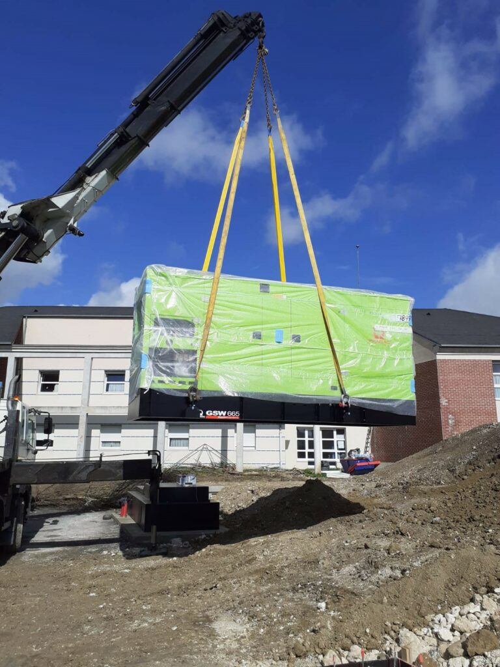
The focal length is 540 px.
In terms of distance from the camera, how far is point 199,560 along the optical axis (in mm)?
9023

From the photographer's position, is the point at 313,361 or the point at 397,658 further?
the point at 313,361

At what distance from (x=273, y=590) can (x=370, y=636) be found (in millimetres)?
1859

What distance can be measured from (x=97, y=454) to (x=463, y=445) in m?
17.5

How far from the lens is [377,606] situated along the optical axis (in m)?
5.61

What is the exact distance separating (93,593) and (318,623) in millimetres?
3492

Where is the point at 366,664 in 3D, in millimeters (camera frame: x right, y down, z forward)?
(959, 2710, 4438)

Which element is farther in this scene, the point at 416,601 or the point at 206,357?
the point at 206,357

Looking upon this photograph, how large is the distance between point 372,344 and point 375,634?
4.42m

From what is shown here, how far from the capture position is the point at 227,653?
521 centimetres

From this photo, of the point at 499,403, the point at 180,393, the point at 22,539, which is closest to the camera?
the point at 180,393

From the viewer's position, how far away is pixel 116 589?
761 centimetres

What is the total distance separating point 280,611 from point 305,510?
476 centimetres

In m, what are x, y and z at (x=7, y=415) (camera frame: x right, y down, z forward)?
(-4.39, 1.49, 9.80)

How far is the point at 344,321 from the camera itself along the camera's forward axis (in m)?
8.48

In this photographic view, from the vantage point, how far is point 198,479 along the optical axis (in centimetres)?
2180

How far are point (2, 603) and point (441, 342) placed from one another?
2120 cm

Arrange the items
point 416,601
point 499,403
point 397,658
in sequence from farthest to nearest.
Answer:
1. point 499,403
2. point 416,601
3. point 397,658

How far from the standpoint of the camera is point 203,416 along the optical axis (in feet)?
25.0

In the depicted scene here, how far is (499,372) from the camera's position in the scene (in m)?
24.7

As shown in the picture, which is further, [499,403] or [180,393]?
[499,403]

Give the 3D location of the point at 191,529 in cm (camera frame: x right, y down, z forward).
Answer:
(-124, 410, 1134)

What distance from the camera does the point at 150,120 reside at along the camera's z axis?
32.9 feet
